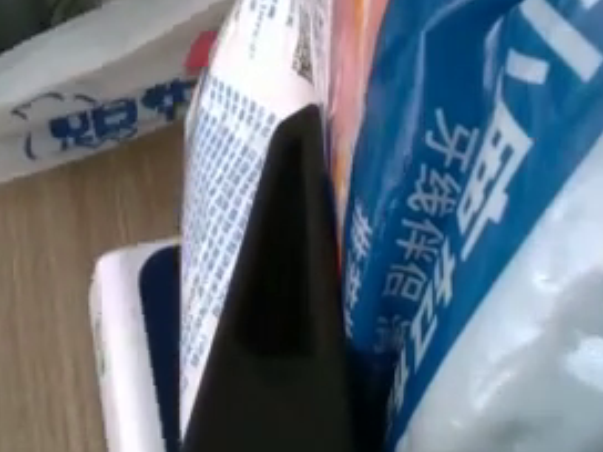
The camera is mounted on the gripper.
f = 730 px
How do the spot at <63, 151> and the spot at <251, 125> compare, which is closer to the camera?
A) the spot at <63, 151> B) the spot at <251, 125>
B

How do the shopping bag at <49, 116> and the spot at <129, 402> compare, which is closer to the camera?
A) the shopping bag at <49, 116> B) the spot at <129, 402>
B

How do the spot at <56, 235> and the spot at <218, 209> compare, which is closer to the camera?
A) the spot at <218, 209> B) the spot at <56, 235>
A

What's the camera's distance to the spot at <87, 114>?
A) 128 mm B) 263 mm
B

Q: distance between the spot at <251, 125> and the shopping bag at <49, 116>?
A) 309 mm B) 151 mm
B

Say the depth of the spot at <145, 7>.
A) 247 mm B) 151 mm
A

